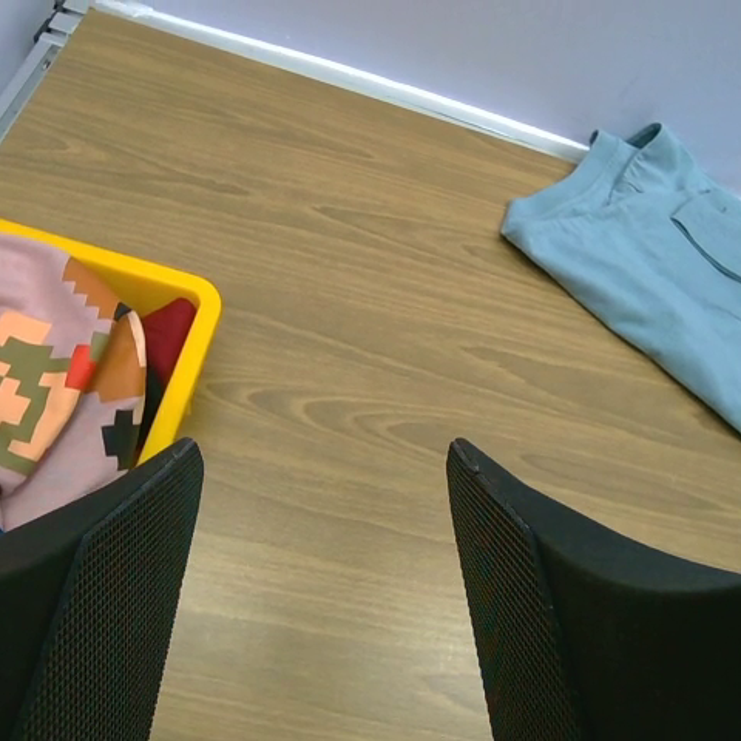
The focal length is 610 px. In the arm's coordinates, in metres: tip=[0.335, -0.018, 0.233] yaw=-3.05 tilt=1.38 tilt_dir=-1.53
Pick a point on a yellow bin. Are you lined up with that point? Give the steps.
Yellow bin: pixel (145, 284)
Where the gripper would land if lowered straight down: (247, 593)
Offset right in the image ≈ -0.074 m
Offset up in the image ≈ 0.154 m
Image right, in the arm's axes = (cos(yaw), sin(yaw)) = (cos(-3.05), sin(-3.05)) = (-0.996, -0.091)
Image up, in the arm's axes = (-sin(yaw), cos(yaw)) = (0.091, -0.996)
Move = offset right × image right + offset up × image up = -0.074 × (-0.996, -0.091) + 0.154 × (0.091, -0.996) = (0.088, -0.147) m
New position = tip + move = (0.335, -0.018) + (0.088, -0.147) = (0.423, -0.165) m
Length of the move = √(0.088² + (-0.147)²) = 0.171 m
Lined up (within 0.02 m)? 0.171 ≥ 0.02, so no
